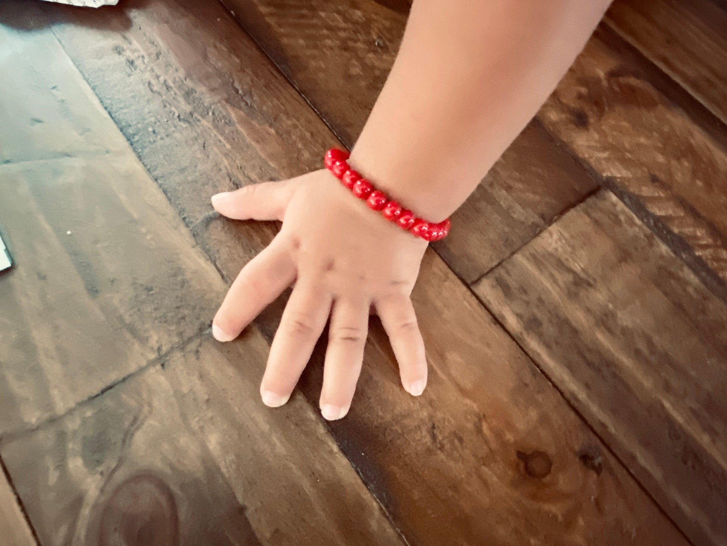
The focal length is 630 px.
- What distance is the red beaded bracelet at (382, 199) from the camera at?
1: 21cm
2: 82cm
3: 42cm
- 1
- Camera distance of pixel (587, 220)?
1: 25cm
2: 14cm
- 1
- Depth reading at pixel (281, 158)?
1: 25cm
2: 43cm
- 1
- How much farther off is pixel (643, 53) than pixel (199, 253)?
1: 6cm
2: 11cm
- 1
